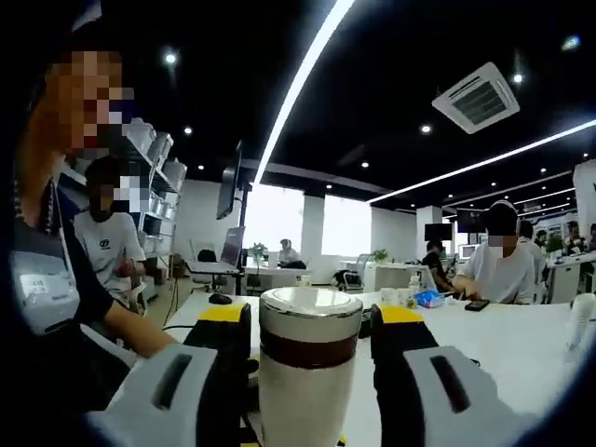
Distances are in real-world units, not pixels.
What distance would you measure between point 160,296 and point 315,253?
356.3cm

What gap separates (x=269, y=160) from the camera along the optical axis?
158.81 inches

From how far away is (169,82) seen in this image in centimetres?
169.0

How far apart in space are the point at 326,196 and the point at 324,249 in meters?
1.392

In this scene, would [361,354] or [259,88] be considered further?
[259,88]

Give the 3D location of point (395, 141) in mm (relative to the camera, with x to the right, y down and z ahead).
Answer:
(1503, -1309, 2955)

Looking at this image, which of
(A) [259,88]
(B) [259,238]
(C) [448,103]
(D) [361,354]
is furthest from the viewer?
(B) [259,238]

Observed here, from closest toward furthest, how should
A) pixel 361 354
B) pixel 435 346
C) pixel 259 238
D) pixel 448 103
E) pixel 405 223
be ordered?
pixel 435 346
pixel 361 354
pixel 448 103
pixel 259 238
pixel 405 223

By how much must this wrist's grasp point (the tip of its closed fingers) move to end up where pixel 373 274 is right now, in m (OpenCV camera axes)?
(1.273, 1.049, 3.423)

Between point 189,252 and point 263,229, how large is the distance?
186.2 centimetres

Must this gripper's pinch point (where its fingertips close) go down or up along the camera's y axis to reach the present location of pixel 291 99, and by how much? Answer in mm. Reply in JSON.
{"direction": "up", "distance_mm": 1468}

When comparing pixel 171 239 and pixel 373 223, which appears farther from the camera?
pixel 373 223

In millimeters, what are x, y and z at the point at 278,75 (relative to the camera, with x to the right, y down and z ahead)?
(-348, -1717, 1916)

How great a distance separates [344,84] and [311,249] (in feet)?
12.171

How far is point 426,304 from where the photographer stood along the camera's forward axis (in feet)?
2.340

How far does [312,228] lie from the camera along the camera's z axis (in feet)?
16.131

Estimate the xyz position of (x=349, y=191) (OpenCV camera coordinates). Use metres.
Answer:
(1.143, -0.707, 5.235)

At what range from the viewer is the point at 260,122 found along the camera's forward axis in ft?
9.227

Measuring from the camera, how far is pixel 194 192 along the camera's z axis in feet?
13.855

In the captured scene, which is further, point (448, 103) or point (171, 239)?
point (171, 239)

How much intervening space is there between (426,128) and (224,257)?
10.368 feet

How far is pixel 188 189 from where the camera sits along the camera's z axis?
418.3 cm

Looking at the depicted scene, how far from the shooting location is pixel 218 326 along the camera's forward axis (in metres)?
0.074

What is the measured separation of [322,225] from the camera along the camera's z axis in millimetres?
5007

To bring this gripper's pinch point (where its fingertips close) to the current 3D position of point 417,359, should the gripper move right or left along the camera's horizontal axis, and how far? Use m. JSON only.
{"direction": "right", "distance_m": 0.029}

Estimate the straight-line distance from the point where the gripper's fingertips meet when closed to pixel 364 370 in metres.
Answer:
0.336

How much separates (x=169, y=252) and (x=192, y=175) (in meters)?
2.305
